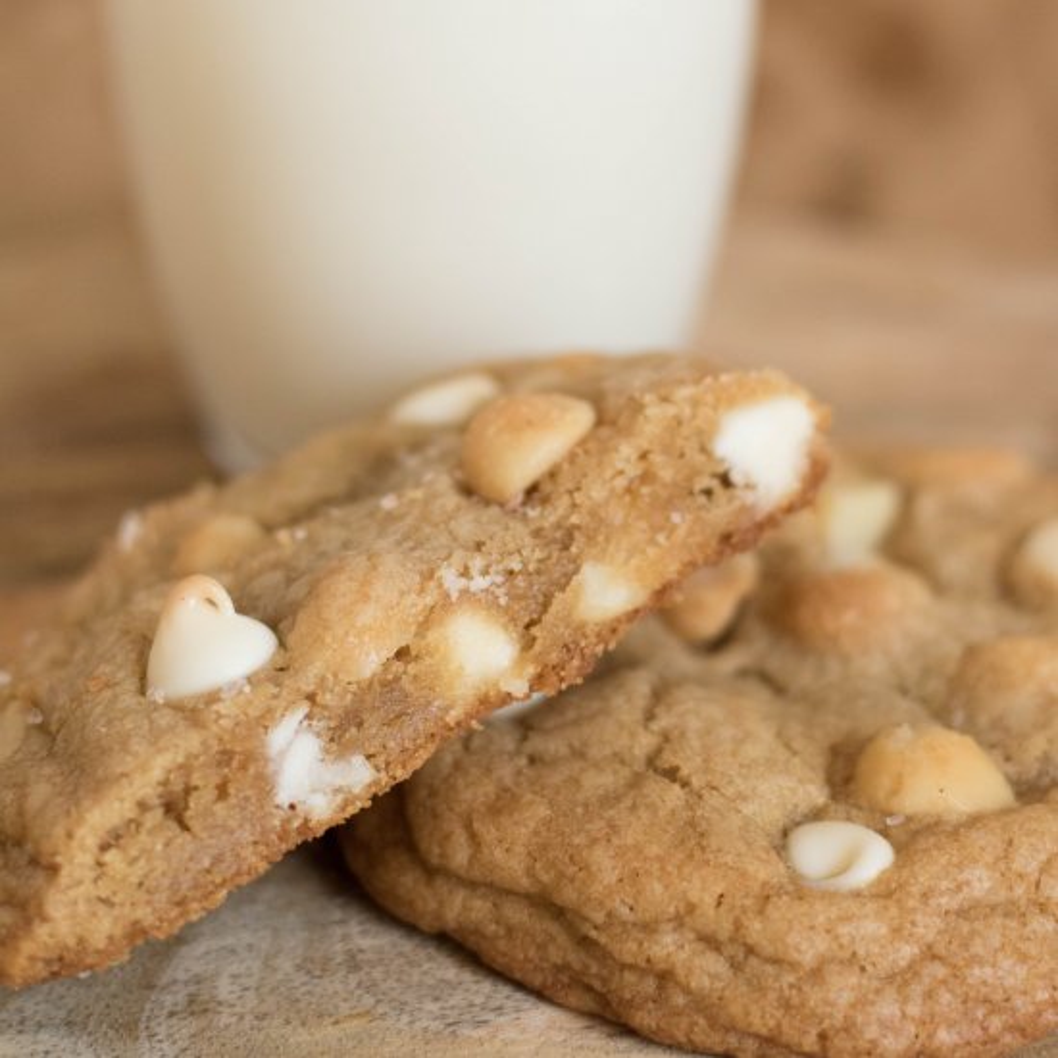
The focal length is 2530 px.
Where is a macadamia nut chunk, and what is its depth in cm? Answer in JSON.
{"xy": [928, 774], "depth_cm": 23.0}
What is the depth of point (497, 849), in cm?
23.3
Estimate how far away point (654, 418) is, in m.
0.24
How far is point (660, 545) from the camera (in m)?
0.24
